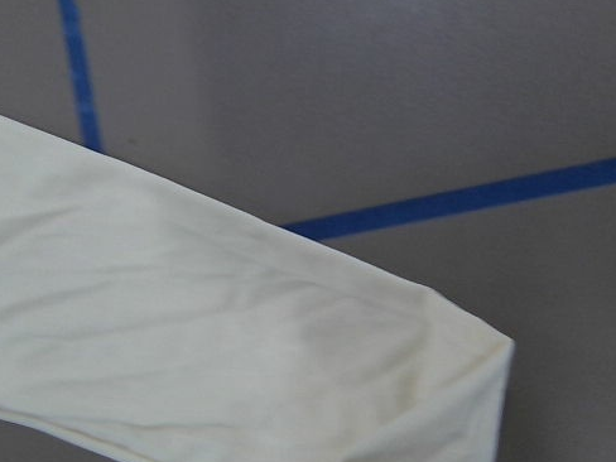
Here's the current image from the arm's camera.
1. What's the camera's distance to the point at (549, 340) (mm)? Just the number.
237
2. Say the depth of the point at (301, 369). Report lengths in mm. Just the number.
254
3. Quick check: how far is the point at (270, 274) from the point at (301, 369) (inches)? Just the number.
1.7
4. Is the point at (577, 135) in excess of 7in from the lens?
yes
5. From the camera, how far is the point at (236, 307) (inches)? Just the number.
10.3
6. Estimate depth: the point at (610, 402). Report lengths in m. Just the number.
0.233
